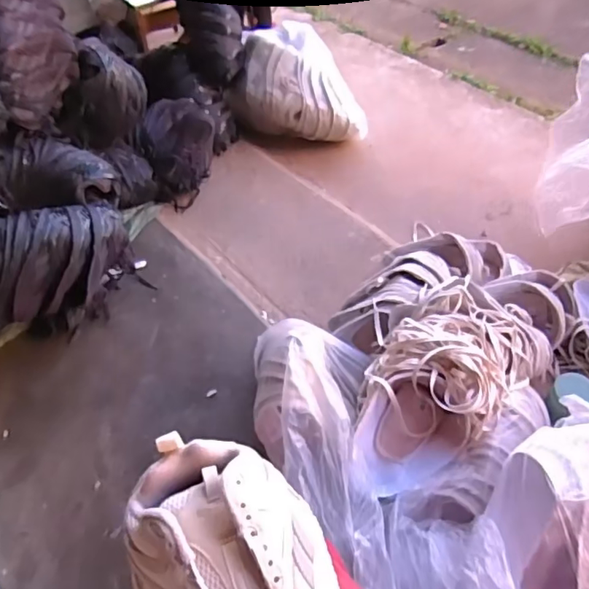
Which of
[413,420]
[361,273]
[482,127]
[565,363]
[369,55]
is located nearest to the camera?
[413,420]

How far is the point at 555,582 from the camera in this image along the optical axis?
22.26 inches

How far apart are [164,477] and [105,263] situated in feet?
2.31

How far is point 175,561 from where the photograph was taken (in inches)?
14.10

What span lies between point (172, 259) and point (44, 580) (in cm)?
68.4

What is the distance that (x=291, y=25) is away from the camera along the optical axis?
1427mm

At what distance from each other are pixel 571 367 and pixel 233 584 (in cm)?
88.5

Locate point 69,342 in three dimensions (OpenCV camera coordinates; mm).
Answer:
(-467, 101, 1083)

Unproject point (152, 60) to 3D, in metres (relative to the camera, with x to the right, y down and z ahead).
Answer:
(-0.404, -0.668, 1.485)

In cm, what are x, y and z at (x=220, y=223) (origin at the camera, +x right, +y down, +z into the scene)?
(-18.8, -18.1, 132.7)

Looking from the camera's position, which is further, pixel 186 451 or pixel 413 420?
pixel 413 420

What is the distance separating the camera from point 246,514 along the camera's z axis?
0.37m

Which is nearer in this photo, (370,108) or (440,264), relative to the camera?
(440,264)

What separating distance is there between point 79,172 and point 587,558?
1.03m

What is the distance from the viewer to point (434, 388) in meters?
0.78

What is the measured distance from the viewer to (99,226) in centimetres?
100.2

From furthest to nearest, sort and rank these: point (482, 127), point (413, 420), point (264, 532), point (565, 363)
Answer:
point (482, 127), point (565, 363), point (413, 420), point (264, 532)

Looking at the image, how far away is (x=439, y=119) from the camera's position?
1.64 m

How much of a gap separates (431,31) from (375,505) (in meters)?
1.93

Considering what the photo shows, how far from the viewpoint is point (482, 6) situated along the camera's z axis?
2244 mm

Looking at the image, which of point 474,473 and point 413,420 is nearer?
point 474,473

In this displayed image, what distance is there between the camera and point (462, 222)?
52.10 inches

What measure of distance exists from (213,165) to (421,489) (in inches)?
40.04
